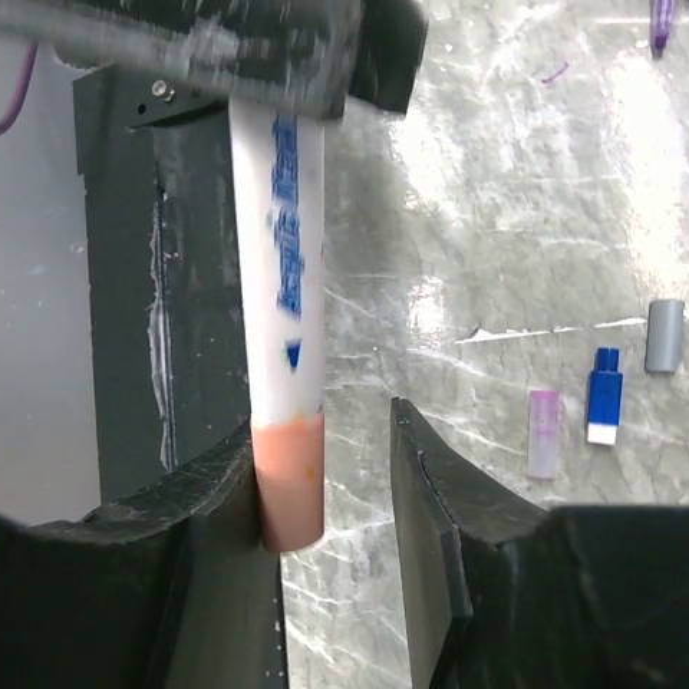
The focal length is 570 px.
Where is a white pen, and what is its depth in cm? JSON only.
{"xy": [277, 150], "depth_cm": 7.5}
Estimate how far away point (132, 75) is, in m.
0.350
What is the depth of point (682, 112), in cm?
24.6
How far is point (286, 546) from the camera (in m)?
0.107
